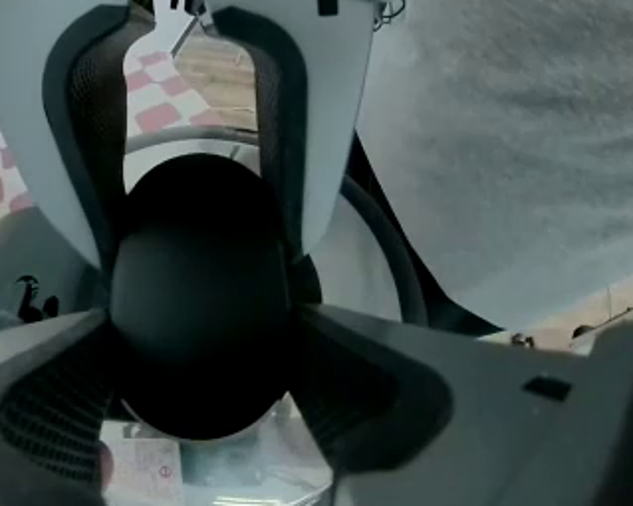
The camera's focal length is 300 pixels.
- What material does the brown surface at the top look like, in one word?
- Wood
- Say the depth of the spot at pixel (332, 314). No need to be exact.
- 9 centimeters, roughly.
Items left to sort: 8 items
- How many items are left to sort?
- There are 8 items left to sort.
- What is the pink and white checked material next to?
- A wooden surface
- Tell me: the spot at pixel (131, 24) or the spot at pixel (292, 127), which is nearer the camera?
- The closer one is the spot at pixel (131, 24).
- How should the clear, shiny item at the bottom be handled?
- Grip it gently and lift it slowly, so it doesn't get crushed or dropped.
